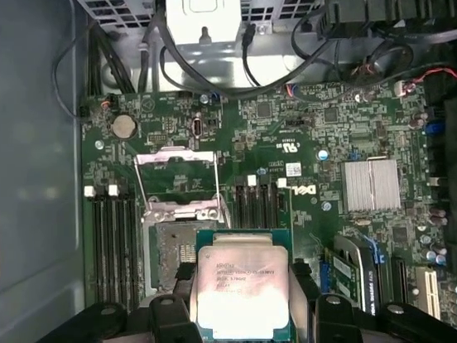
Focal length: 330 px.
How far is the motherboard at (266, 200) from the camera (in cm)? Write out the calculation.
Real size ≈ 30.0 cm
Endpoints: (85, 195), (440, 206)
Apparent size = √((440 - 85)² + (206 - 195)²) = 355 px
Distance = focal length × real size / apparent size = 330 × 30.0 / 355 = 27.9 cm
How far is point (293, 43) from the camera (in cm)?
28.0
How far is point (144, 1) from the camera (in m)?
0.256
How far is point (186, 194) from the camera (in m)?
0.285
